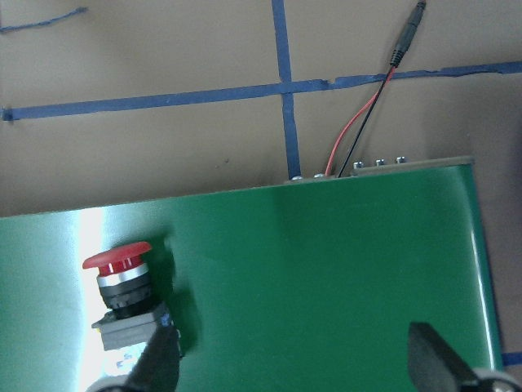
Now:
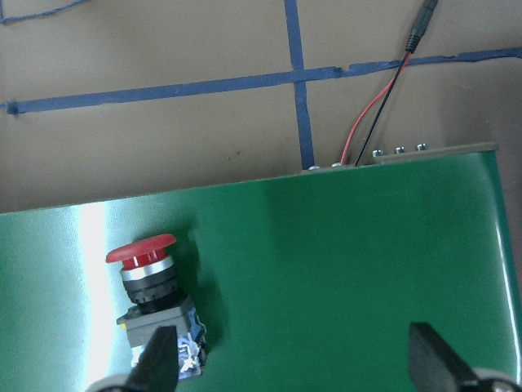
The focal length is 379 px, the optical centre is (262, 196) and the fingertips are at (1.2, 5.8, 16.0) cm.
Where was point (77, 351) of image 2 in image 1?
[55, 354]
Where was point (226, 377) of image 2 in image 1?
[199, 380]
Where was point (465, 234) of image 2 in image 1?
[442, 243]
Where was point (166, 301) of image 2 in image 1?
[140, 307]
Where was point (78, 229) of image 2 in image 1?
[60, 236]
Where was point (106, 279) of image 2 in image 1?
[82, 285]
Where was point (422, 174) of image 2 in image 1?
[402, 185]
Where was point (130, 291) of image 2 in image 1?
[105, 297]
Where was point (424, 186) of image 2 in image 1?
[405, 197]
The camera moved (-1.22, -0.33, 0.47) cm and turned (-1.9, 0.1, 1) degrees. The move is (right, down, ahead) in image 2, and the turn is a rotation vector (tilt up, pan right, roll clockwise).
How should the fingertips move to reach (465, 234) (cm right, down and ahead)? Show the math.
Match in image 1: (442, 243)
Lens distortion: small
With the camera's turn undone = (442, 243) rotated by (1.9, -0.1, -1) degrees = (441, 227)
Disparity in x = 441 - 465 = -24 px
Pixels from centre = 441 - 262 = 179 px
Depth = (focal length · move right - pixels from centre · move ahead) / disparity = (379 · (-1.22) - 179 · 0.47) / (-24) = (-462.38 - 84.13) / (-24) = -546.51 / (-24) = 22.8 cm
Right of the camera = (x - centre x) · depth / focal length = (465 - 262) · 22.8 / 379 = 12.2 cm
Down from the camera = (y - centre y) · depth / focal length = (234 - 196) · 22.8 / 379 = 2.3 cm
From the fingertips = (right, down, depth) - fingertips = (12.2, 2.3, 22.8) - (1.2, 5.8, 16.0) = (11.0, -3.5, 6.8) cm
Between the fingers? no
